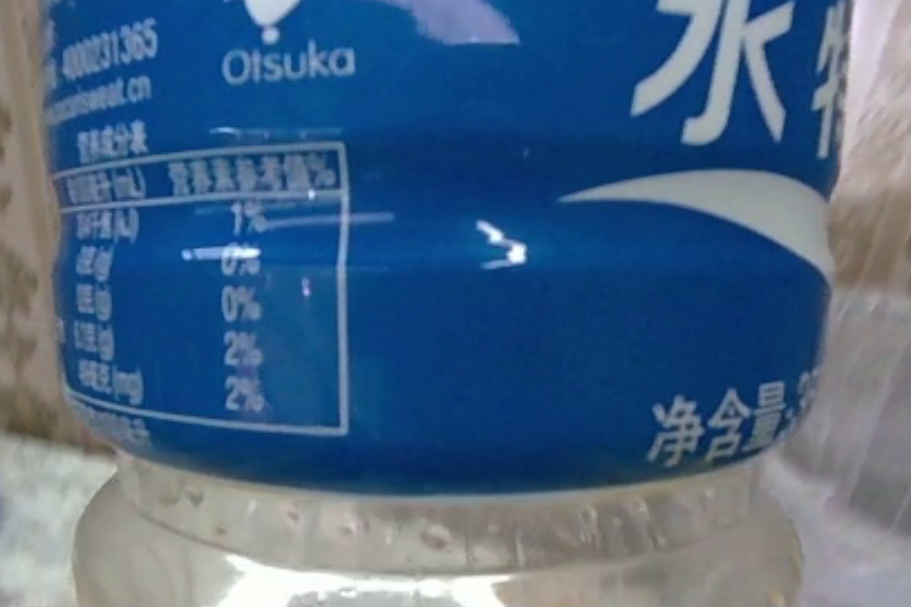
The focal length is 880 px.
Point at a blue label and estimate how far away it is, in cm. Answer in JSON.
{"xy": [444, 137], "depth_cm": 5.6}
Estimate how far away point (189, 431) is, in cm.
6.4
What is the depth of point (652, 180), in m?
0.060
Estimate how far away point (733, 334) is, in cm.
6.5
